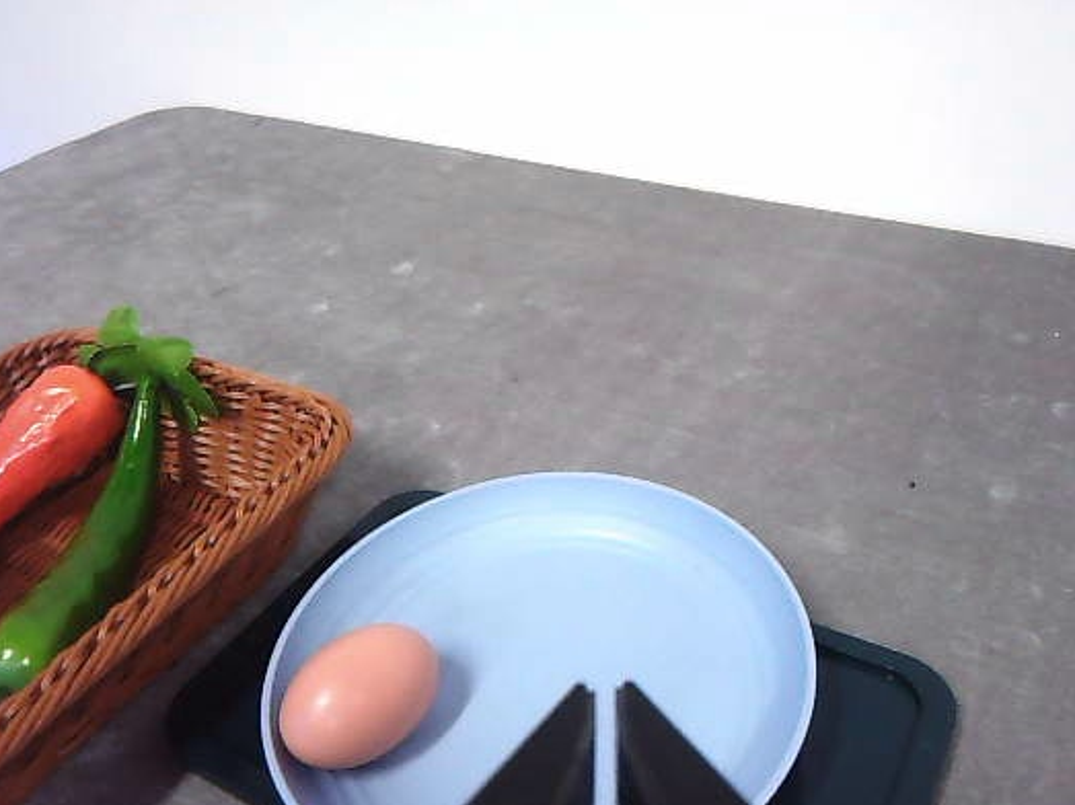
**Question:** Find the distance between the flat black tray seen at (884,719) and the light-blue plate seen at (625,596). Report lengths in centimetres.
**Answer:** 11.1

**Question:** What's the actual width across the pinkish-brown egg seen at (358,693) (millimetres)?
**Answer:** 58

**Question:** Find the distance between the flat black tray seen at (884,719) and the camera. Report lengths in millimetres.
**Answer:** 345

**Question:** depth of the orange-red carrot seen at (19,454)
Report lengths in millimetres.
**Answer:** 402

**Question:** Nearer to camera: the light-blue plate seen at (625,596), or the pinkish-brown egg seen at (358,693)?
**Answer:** pinkish-brown egg

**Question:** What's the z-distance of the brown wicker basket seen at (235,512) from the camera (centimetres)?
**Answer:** 35.6

